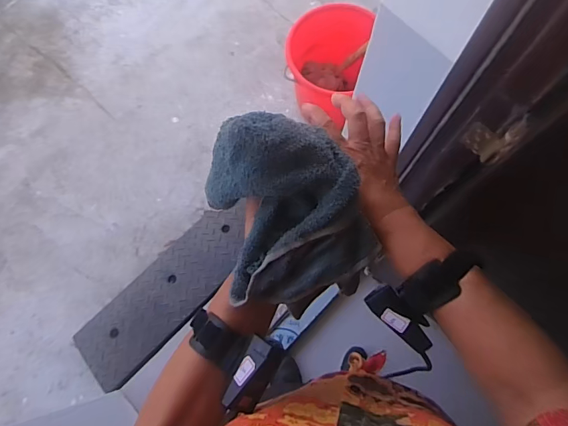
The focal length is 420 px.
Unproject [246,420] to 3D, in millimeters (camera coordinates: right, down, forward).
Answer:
(-30, 169, 344)

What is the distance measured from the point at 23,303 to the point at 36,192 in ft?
1.364

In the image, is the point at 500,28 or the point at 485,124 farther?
the point at 485,124

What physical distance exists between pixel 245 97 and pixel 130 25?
710 mm

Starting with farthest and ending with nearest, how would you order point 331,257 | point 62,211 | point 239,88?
point 239,88 → point 62,211 → point 331,257

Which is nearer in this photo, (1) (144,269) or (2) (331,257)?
(2) (331,257)

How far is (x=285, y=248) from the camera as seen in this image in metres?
0.372

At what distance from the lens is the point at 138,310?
1.423 meters

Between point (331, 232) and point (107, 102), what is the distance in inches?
66.81

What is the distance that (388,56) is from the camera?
741 mm

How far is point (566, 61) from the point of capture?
17.84 inches

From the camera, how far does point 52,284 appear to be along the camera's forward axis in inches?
58.33

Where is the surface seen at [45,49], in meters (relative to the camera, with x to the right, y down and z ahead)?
(-1.049, -0.721, 1.853)

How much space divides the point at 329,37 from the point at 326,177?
1.390 metres

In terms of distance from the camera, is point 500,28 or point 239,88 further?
point 239,88

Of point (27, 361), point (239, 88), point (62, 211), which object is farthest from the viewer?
point (239, 88)

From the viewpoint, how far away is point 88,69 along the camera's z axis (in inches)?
72.95

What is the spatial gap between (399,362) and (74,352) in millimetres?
1074

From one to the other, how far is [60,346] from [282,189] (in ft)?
4.636

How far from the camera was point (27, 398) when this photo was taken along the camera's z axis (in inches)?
54.51

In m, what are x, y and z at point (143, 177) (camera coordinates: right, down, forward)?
(-0.589, -0.148, 1.766)

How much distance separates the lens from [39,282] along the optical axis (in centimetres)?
147.5

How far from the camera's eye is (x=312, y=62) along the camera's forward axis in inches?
64.17
